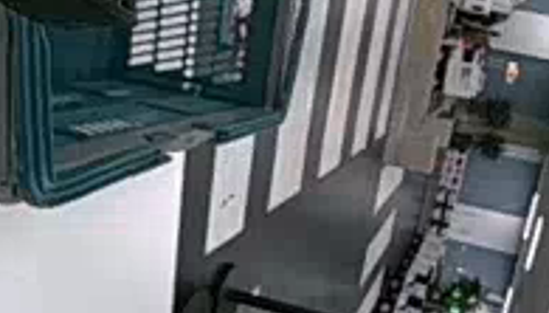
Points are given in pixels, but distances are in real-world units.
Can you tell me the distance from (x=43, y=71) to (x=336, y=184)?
465.0 cm

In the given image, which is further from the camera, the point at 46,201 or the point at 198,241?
the point at 198,241

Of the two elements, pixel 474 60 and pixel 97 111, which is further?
pixel 474 60

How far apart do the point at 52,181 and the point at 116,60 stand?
0.31 metres

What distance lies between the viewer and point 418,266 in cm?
1102.2

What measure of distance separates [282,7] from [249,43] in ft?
0.14

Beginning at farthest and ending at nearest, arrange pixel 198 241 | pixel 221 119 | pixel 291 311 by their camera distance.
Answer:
pixel 291 311 → pixel 198 241 → pixel 221 119

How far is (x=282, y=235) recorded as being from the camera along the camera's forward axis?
3.77m

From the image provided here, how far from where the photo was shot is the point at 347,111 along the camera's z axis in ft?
15.48

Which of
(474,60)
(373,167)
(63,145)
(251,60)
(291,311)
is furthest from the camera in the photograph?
(474,60)

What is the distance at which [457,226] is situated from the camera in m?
14.72

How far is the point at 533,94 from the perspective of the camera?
1390.4cm

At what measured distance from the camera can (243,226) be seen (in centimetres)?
311.6

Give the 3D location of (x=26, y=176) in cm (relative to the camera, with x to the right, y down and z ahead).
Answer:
(-9.2, 0.8, 24.8)

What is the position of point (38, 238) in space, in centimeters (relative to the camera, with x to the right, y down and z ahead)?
(-18.4, 6.6, 51.2)

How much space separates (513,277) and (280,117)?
15098 millimetres

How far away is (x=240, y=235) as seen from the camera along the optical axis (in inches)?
122.68

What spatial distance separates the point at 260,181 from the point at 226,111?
2.74 metres

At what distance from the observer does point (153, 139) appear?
35.3cm

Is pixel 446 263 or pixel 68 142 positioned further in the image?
pixel 446 263

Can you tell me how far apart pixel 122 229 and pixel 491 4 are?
919.7cm

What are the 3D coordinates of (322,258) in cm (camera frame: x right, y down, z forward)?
(40.5, 84.1, 499.8)

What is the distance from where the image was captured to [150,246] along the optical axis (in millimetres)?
678
